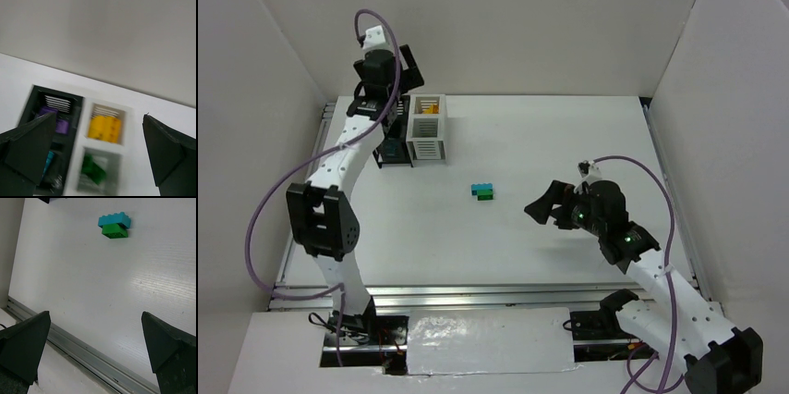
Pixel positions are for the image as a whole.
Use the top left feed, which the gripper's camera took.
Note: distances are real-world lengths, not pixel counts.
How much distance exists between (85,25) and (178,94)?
1.167ft

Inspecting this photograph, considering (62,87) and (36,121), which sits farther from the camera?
(62,87)

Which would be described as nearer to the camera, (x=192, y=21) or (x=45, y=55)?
(x=192, y=21)

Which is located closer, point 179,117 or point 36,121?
point 36,121

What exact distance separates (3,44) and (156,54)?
0.411 m

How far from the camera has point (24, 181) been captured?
9.6cm

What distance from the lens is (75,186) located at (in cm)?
26.5

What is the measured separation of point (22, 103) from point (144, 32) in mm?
350

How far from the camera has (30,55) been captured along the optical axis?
472 mm

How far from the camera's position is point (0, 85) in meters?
0.445

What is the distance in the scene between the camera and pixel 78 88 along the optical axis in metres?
0.490

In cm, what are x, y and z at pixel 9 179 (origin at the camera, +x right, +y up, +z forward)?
(-4.5, -4.1, 8.2)

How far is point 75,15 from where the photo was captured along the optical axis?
0.330 metres

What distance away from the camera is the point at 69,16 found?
33.4 centimetres

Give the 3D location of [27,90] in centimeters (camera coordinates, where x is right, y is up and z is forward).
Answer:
(-19.7, 2.1, 45.4)

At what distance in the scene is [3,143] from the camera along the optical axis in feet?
0.261

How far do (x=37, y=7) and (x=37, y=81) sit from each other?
202 mm
